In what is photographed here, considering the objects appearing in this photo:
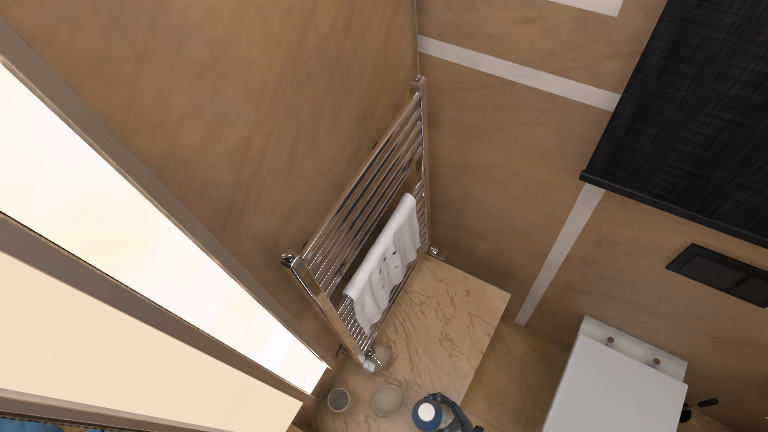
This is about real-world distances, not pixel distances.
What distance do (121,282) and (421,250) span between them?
45.89 inches

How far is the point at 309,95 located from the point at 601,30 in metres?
0.53

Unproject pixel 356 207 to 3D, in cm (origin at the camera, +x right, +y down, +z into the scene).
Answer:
(-5.3, -1.6, 87.7)

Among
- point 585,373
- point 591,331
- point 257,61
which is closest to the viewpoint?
point 257,61

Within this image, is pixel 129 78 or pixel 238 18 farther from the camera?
pixel 238 18

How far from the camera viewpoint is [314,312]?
3.808 feet

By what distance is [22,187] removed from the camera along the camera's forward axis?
0.28m

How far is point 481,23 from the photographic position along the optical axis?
0.92 m

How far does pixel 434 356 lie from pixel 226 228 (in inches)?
42.01

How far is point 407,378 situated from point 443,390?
0.13 metres

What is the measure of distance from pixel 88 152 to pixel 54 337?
155 millimetres

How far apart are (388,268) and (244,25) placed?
0.78m

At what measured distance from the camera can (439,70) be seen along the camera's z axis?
108.4cm

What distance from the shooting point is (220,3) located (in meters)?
0.53

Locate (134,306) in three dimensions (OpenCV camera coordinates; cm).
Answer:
(-22.0, 8.0, 40.0)

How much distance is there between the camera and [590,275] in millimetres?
1487

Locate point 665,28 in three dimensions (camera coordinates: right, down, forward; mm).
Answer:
(427, -284, 686)

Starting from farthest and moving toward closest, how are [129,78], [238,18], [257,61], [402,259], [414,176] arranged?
1. [414,176]
2. [402,259]
3. [257,61]
4. [238,18]
5. [129,78]

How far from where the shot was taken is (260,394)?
743 mm

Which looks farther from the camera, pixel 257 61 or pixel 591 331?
pixel 591 331

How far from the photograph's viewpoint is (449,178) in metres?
1.45

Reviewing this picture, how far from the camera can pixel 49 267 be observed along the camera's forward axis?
31.4 centimetres

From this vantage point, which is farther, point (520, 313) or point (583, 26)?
point (520, 313)
